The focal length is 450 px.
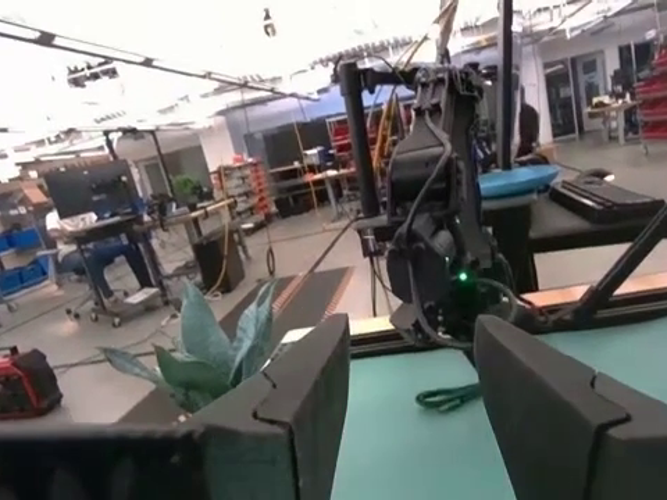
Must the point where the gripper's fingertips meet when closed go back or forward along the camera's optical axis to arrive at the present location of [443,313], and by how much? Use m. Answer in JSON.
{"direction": "forward", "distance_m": 0.345}

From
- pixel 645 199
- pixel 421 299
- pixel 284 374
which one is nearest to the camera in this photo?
pixel 284 374

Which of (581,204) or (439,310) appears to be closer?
(439,310)

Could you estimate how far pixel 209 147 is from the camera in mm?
5942

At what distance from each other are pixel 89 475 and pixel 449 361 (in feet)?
2.785

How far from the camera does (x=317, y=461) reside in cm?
7.3

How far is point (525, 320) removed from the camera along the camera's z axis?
861 millimetres

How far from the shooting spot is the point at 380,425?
0.691 m

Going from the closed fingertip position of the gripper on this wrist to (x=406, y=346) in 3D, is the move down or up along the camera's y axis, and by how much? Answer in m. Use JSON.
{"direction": "down", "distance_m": 0.177}

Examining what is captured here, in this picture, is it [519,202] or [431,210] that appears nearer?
[431,210]

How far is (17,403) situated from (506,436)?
4204mm

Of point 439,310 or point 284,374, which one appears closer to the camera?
point 284,374

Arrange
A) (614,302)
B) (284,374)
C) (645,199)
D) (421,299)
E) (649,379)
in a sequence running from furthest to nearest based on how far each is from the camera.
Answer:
(645,199) > (614,302) > (649,379) > (421,299) > (284,374)

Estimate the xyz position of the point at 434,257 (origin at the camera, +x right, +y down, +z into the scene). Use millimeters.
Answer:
(102, 8, 446)

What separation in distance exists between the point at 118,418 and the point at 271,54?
13.985 feet

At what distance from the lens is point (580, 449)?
0.195ft

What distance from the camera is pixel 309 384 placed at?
6.9 centimetres

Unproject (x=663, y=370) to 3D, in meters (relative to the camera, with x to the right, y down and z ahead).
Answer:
(0.498, 0.182, 0.629)

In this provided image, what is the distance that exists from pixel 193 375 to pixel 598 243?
1262 mm

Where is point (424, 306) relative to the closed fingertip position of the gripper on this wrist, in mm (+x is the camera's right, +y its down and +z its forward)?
(70, 35, 328)

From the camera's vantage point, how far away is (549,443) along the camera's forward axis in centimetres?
6.8

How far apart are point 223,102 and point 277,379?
6263 mm

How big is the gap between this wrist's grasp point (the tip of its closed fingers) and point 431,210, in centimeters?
38.2

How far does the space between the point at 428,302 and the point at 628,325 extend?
580mm

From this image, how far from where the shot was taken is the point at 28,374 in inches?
133.59

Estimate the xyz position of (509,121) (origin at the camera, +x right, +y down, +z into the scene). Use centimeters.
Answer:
(51.9, -37.9, 128.5)

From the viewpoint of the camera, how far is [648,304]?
827mm
